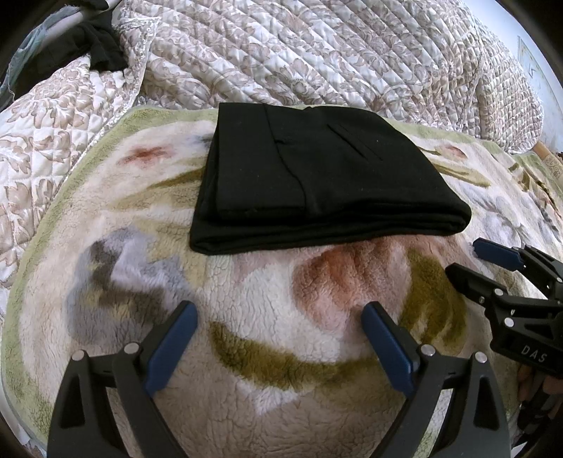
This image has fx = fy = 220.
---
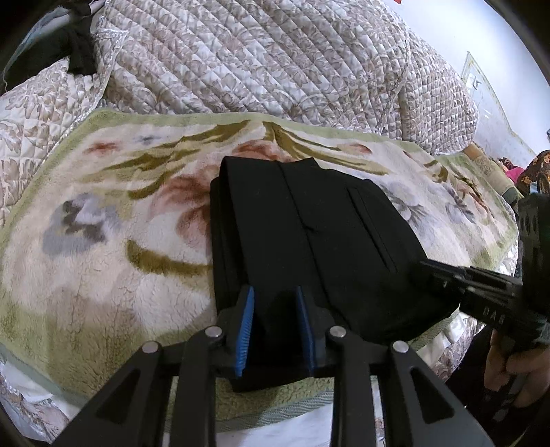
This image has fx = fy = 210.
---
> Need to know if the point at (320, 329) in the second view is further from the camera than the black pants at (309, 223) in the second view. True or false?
False.
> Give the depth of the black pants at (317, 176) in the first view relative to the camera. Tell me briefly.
Around 13.6 cm.
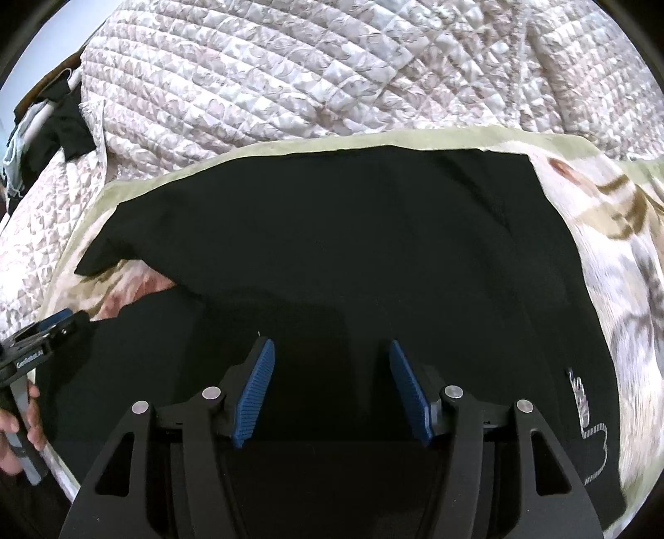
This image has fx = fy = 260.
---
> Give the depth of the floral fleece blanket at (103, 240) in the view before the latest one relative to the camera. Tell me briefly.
14.0 cm from the camera.
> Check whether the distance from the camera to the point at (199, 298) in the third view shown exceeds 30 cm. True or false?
False.
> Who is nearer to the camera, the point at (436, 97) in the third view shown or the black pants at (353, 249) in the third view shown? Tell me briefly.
The black pants at (353, 249) in the third view shown, by the look of it.
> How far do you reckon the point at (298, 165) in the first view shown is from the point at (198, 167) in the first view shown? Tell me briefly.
It's about 10.1 cm.
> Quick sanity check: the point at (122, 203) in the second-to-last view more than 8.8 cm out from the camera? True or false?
True.
